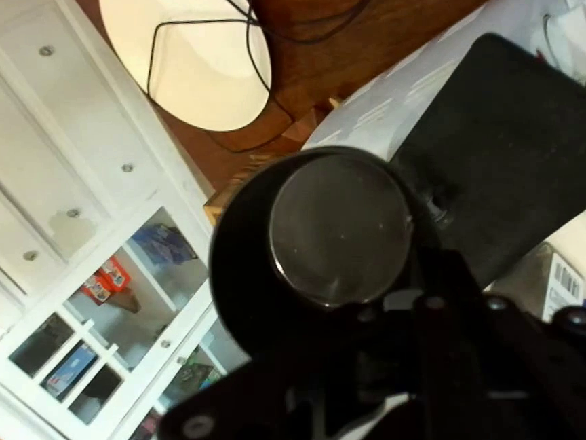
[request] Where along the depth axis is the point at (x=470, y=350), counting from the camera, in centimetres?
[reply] Around 9.7 cm.
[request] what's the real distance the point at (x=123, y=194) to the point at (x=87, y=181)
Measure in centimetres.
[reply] 14.9 cm or so.
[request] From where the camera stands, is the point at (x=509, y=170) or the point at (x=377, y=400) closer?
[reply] The point at (x=377, y=400).
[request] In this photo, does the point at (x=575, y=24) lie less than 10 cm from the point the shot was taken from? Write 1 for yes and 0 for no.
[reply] 0
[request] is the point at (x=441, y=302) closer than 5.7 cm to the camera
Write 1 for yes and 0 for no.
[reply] 0
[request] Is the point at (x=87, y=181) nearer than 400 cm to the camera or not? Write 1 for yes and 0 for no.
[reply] 1
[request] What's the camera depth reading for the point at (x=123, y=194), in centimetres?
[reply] I'd estimate 186.7 cm.
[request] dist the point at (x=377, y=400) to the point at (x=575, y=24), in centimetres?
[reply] Somewhere around 26.8 cm.
